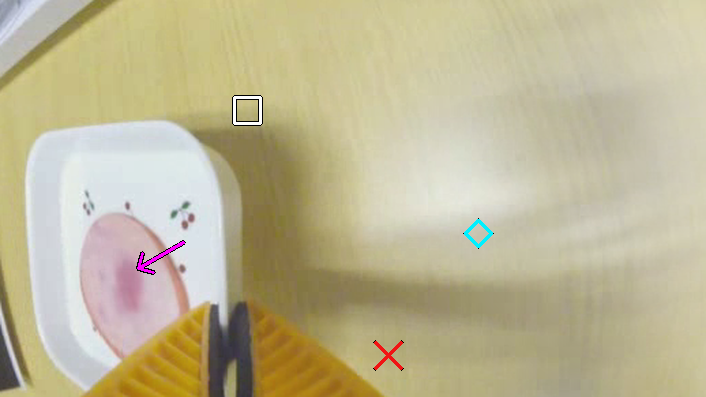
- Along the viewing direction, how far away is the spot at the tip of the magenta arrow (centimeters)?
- 18.4 centimeters.
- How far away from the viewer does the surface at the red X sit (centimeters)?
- 19.9 centimeters.
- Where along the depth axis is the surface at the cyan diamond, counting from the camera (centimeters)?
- 18.0 centimeters.
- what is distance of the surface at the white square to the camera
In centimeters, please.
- 21.2 centimeters.
